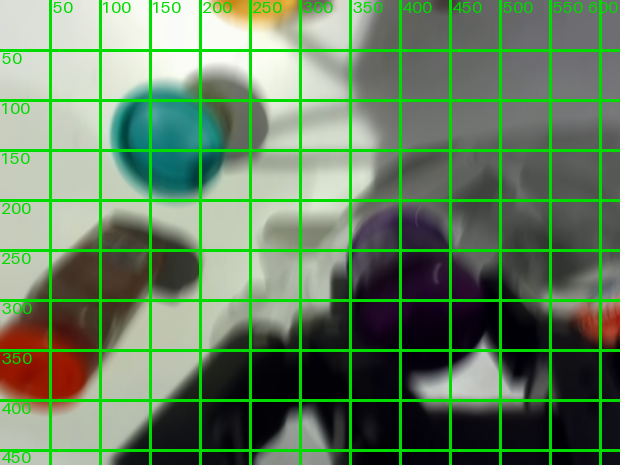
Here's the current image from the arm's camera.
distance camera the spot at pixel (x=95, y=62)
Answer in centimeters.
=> 25.6
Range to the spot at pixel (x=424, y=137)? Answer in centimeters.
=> 26.0
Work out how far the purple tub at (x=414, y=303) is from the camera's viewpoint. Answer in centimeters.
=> 14.9
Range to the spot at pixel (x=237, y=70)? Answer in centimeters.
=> 25.2
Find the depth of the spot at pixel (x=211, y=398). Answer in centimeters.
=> 9.6
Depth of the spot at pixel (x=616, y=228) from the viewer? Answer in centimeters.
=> 18.5
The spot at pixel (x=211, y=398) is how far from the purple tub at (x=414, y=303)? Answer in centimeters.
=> 7.6
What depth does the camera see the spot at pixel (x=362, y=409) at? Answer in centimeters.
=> 8.7
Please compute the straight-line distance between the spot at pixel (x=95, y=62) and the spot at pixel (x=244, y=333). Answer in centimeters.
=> 20.3
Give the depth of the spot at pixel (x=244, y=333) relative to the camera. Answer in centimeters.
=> 11.9
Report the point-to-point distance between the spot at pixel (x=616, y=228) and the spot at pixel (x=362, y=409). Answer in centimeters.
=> 15.3
